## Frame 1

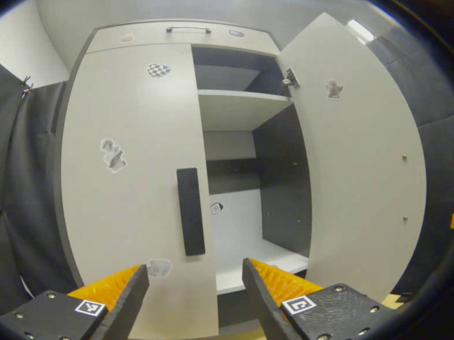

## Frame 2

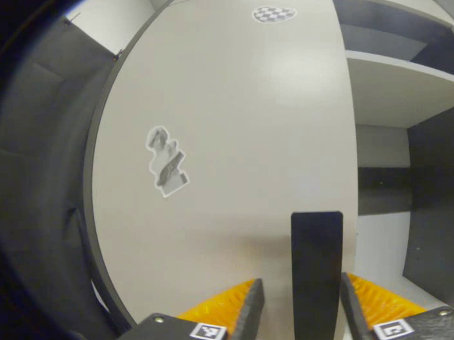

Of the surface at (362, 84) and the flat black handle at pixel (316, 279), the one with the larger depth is the surface at (362, 84).
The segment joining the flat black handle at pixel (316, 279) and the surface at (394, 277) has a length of four hundred fifty-six millimetres.
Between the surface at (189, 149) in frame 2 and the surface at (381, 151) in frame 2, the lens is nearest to the surface at (189, 149) in frame 2.
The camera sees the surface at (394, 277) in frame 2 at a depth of three hundred seventeen millimetres.
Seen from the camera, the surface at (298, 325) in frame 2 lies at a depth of one hundred two millimetres.
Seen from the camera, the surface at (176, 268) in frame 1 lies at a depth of two hundred sixty-seven millimetres.
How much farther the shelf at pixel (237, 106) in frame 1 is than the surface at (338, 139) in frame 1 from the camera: one hundred thirty-one millimetres.
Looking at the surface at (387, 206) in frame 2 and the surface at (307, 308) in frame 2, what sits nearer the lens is the surface at (307, 308) in frame 2.
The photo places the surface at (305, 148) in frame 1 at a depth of four hundred six millimetres.
